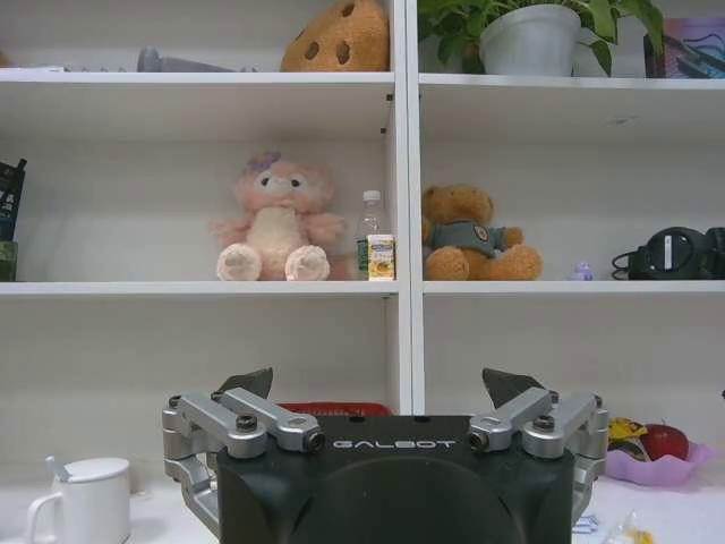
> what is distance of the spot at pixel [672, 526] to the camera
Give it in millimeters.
606 mm.
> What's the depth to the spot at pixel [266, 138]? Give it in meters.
0.94 m.
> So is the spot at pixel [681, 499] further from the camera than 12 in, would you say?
Yep.
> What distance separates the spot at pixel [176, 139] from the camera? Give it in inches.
37 in.
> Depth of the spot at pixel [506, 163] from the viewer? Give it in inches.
39 in.
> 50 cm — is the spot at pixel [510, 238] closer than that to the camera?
Nope.
